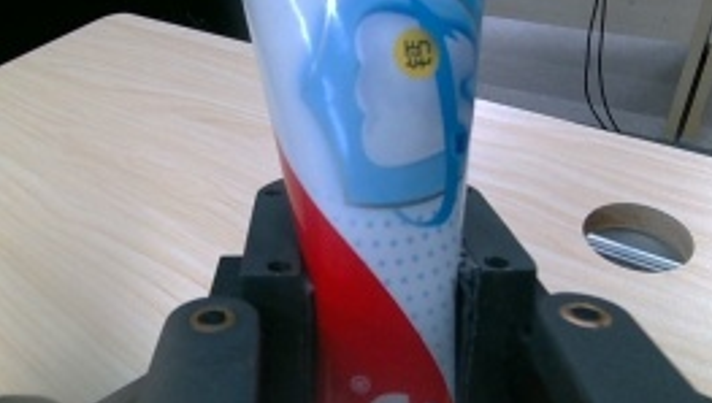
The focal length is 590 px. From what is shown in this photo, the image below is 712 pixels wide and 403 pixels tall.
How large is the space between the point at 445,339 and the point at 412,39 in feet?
0.135

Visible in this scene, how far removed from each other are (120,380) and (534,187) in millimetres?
238

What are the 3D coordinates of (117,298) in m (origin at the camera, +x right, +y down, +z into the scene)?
(-0.125, 0.051, 0.300)

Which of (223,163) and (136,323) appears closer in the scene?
(136,323)

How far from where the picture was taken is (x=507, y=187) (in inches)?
13.42

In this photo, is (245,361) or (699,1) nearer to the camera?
(245,361)

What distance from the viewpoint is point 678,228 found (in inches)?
12.21

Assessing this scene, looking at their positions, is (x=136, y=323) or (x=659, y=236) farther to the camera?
(x=659, y=236)

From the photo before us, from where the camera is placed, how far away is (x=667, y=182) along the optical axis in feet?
1.090

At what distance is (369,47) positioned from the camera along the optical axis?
0.240 ft

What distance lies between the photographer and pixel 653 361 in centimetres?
6.9

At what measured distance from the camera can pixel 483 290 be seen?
81 millimetres

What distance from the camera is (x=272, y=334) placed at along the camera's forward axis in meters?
0.081

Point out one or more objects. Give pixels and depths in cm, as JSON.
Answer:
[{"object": "toothpaste tube", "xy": [374, 177], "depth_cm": 7.7}]

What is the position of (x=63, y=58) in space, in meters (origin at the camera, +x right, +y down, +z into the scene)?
(-0.281, -0.138, 0.541)

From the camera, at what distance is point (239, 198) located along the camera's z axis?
0.353 metres

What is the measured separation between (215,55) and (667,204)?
0.368 metres
